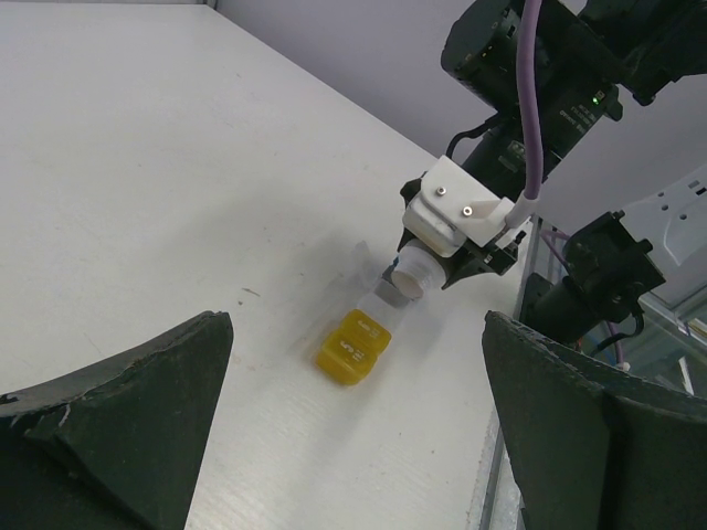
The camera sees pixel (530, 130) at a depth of 20 centimeters.
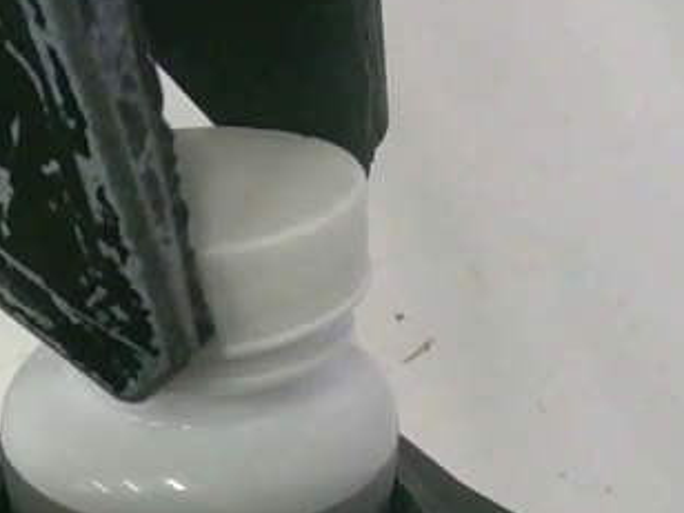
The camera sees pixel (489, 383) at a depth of 35 centimeters.
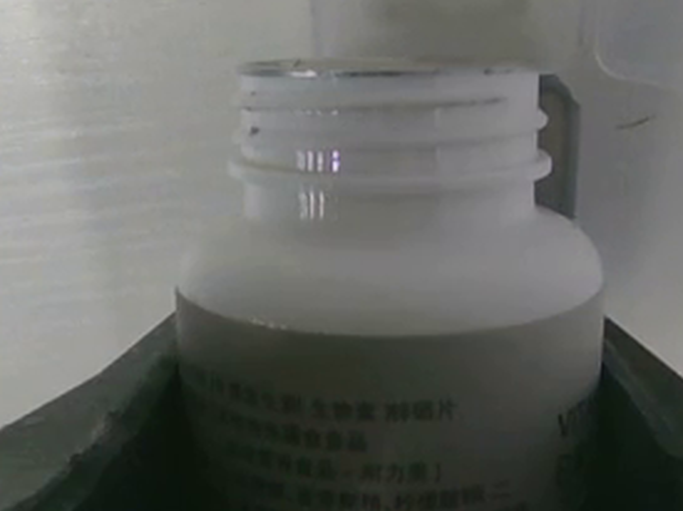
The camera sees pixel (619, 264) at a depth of 18 centimeters.
